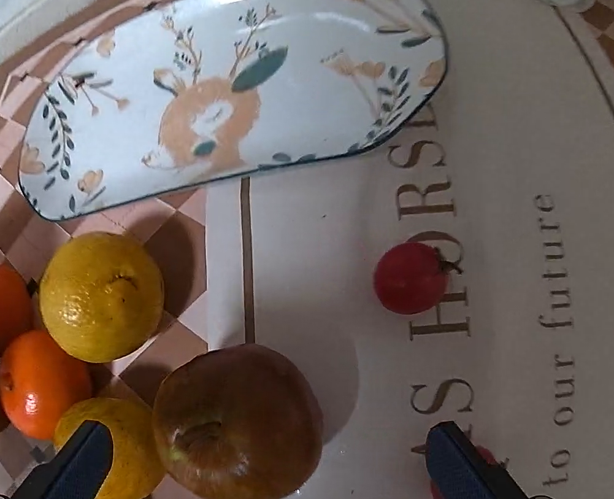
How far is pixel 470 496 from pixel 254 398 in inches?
2.91

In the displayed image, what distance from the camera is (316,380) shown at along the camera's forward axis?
163 mm

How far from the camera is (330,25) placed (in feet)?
0.66

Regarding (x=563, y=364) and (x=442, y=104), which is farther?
(x=442, y=104)

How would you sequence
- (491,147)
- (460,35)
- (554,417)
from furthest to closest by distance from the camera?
(460,35) → (491,147) → (554,417)

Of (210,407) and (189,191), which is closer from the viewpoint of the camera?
(210,407)

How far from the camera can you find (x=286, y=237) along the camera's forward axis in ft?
0.60

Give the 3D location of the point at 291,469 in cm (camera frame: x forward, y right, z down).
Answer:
(11.2, -0.4, 7.3)

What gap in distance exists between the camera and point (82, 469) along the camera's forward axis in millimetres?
76

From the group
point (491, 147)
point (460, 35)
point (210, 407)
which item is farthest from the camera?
point (460, 35)

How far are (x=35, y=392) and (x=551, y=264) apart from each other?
0.26 meters

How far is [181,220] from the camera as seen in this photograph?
198 millimetres

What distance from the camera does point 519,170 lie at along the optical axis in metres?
0.17

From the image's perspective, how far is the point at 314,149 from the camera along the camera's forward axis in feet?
0.55

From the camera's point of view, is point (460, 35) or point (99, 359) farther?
point (460, 35)

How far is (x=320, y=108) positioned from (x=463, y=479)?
0.17m

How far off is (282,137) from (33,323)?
198 millimetres

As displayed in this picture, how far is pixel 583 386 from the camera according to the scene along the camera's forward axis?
0.14 m

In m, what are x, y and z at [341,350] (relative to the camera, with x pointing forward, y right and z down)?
(0.164, 0.016, 0.044)

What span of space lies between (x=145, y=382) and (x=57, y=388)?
0.158 feet

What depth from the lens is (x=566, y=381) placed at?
139 millimetres

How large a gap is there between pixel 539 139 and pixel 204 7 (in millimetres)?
218

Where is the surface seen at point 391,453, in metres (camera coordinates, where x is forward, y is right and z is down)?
(0.148, 0.040, 0.088)
